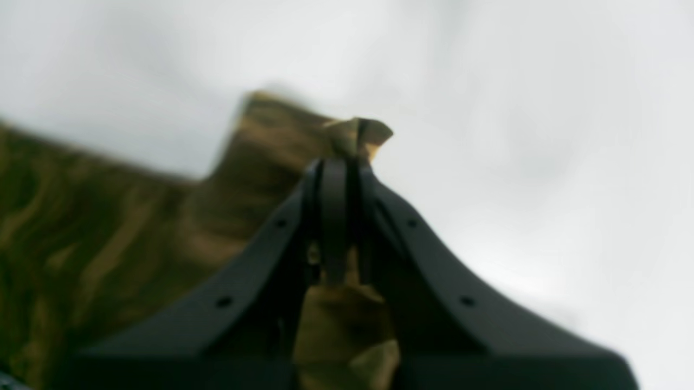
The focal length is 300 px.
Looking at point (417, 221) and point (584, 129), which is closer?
point (417, 221)

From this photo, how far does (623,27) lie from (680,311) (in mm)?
190

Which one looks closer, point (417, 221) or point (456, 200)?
point (417, 221)

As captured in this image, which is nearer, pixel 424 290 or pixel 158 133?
pixel 424 290

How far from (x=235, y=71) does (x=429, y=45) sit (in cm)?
13.1

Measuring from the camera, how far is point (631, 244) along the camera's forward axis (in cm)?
19.1

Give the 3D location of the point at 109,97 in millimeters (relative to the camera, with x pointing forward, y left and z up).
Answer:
(206, 166, 69)

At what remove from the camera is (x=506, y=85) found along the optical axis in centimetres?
19.5

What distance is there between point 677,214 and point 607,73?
0.336ft

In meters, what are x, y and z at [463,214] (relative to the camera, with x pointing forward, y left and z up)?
(0.196, -0.077, -0.012)

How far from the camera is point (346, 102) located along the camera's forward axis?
7.82 inches

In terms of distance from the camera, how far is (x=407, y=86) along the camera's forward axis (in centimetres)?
19.7

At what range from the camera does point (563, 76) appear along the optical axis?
7.60 inches

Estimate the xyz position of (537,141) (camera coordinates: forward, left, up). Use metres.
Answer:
(0.194, -0.125, 0.035)

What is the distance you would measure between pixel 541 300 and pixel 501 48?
0.552ft

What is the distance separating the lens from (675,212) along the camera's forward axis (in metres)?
0.189

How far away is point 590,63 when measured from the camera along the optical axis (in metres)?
0.192

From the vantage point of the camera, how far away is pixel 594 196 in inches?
7.57

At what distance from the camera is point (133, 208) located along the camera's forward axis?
18.7 centimetres

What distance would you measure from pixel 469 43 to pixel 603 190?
131mm

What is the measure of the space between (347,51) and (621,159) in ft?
0.632
